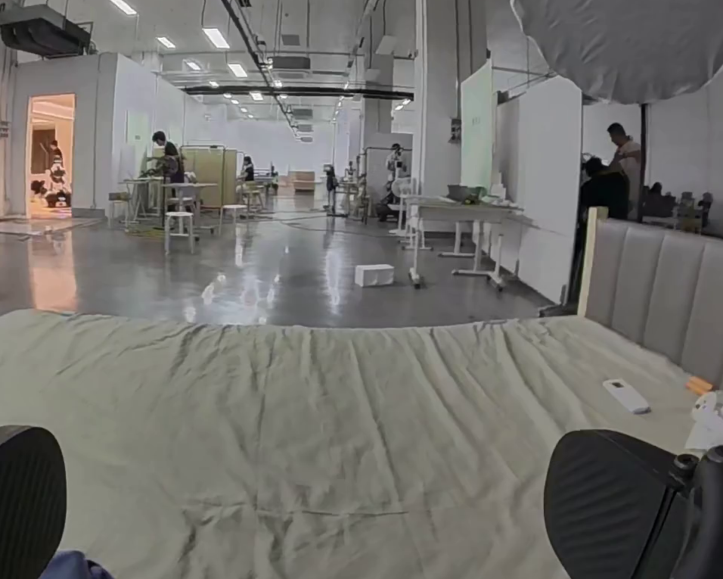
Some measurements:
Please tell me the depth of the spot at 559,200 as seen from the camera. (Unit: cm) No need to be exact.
~308 centimetres

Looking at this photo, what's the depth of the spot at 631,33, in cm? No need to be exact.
~109 centimetres

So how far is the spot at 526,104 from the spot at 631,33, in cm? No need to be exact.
~270 centimetres

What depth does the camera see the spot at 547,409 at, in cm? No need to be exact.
~86 centimetres

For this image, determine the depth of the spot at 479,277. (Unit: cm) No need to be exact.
~425 centimetres

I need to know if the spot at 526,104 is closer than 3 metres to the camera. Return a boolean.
false

